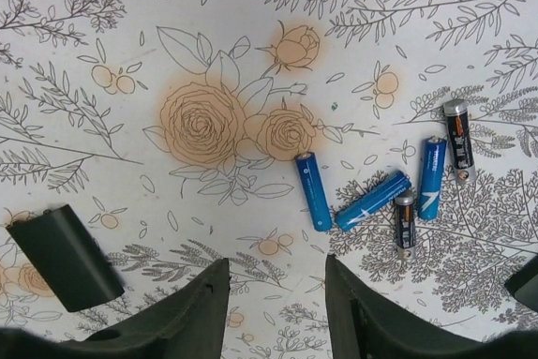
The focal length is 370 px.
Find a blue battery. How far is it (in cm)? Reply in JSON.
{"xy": [397, 182], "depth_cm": 18.5}
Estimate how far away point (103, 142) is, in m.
0.179
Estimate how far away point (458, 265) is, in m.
0.224
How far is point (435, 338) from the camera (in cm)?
7.1
